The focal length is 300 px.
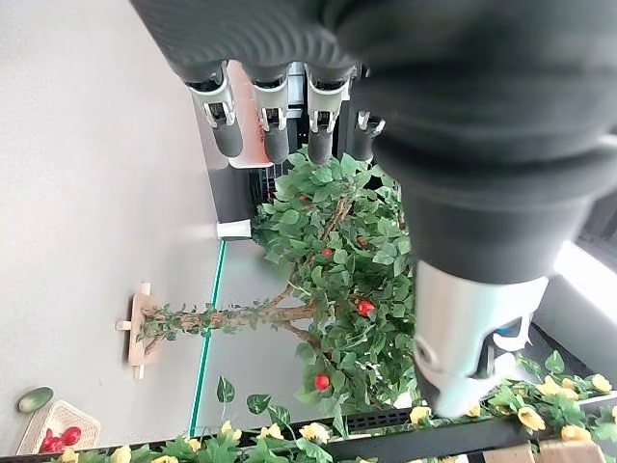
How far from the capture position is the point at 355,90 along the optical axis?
0.222ft

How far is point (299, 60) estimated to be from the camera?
75 mm

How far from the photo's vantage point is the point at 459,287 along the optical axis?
0.07 meters

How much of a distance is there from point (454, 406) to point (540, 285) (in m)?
0.04

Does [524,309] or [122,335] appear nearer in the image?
[524,309]

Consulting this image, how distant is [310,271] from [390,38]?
0.98m

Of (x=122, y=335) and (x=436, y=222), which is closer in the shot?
(x=436, y=222)

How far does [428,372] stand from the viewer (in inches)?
3.25

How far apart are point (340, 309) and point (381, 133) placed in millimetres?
861

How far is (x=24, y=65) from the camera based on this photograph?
2.293 ft

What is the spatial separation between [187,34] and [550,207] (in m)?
0.09

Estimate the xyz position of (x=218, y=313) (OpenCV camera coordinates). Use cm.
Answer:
(-33.9, 23.3, 106.1)

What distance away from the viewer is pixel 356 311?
865 millimetres

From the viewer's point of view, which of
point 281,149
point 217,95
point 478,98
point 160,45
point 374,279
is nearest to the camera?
point 478,98

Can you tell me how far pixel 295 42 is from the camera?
6.8cm

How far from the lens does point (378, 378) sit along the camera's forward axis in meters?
0.81

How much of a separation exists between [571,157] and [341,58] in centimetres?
5.0

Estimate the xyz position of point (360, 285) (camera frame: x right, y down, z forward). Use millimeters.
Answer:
(133, 111, 893)

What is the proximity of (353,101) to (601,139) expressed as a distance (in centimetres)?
4.6

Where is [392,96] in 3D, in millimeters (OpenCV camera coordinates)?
(15, -28, 57)

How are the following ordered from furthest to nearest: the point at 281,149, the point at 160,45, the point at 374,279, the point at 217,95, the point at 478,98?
the point at 374,279, the point at 281,149, the point at 217,95, the point at 160,45, the point at 478,98

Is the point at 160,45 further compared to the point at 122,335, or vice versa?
the point at 122,335

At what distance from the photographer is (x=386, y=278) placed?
33.18 inches
